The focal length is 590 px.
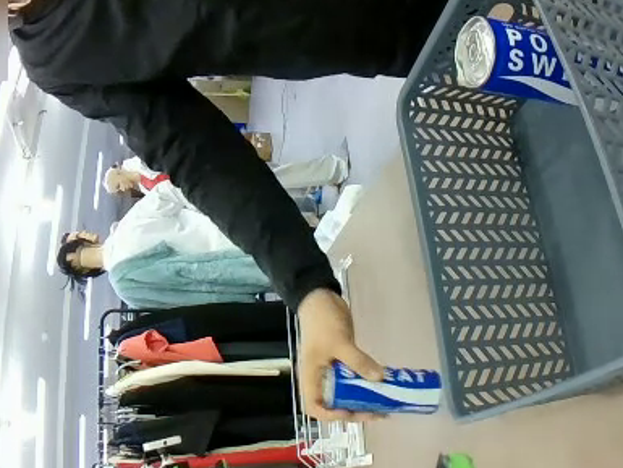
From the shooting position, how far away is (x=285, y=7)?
2.077 ft

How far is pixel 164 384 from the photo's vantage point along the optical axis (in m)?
1.772

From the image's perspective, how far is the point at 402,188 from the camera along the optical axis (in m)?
0.953

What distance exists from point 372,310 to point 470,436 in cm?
42.1

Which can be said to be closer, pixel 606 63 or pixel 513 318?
pixel 606 63

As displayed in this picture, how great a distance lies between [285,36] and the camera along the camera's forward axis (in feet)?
2.158

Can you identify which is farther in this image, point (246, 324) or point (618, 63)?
point (246, 324)

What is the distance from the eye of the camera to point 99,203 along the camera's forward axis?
5118 millimetres

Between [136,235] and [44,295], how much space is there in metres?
2.885

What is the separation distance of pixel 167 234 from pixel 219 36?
4.524 ft

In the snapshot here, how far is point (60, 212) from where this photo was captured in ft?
15.609

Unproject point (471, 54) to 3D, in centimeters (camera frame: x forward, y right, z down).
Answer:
(44.2, 12.7, -14.4)

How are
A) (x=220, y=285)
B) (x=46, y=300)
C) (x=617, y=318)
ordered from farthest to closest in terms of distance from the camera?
1. (x=46, y=300)
2. (x=220, y=285)
3. (x=617, y=318)

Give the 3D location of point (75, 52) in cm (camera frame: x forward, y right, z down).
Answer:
(62.4, -27.3, -21.5)

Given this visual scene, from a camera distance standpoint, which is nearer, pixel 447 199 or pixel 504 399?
pixel 504 399

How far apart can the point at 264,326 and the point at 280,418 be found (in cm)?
33.2

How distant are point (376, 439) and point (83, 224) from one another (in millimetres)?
4650

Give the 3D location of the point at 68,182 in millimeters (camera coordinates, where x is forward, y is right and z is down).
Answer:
(4940, -2168, -488)

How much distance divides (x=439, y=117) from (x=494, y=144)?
6.4 cm

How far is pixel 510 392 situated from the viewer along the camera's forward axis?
476 millimetres

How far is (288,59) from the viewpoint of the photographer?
2.272 feet

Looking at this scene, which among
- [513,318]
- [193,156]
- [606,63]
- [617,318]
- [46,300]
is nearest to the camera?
[606,63]

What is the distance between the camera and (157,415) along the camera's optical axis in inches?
70.54
